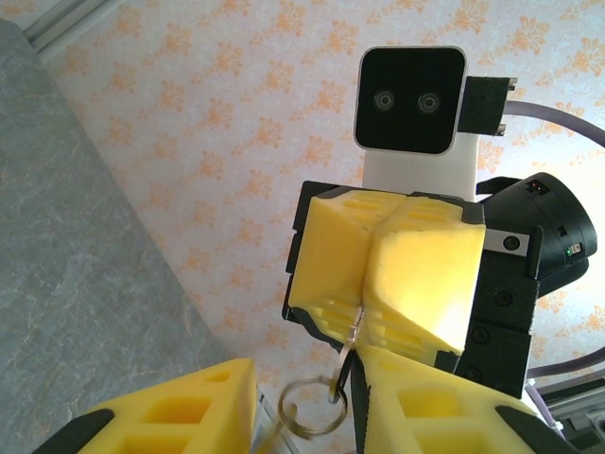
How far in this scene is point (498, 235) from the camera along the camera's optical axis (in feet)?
0.496

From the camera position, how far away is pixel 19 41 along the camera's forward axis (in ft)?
1.984

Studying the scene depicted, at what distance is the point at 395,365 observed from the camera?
8.0cm

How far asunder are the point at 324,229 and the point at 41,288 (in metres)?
0.472

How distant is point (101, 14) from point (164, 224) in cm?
38.3

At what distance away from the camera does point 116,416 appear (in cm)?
6.3

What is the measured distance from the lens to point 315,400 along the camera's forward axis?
76.6 cm

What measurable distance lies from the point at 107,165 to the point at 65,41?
225 millimetres

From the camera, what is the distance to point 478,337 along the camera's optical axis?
5.49 inches

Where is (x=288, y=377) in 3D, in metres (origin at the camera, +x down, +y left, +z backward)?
(0.310, 0.019, -0.767)

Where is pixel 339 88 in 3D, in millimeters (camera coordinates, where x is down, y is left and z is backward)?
(-234, -70, -623)

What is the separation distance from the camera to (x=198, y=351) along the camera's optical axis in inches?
26.13

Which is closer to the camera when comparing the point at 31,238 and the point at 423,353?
the point at 423,353

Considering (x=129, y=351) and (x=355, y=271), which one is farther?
(x=129, y=351)

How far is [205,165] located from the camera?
687 mm

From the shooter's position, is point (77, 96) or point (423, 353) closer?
point (423, 353)

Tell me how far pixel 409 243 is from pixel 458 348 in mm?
32
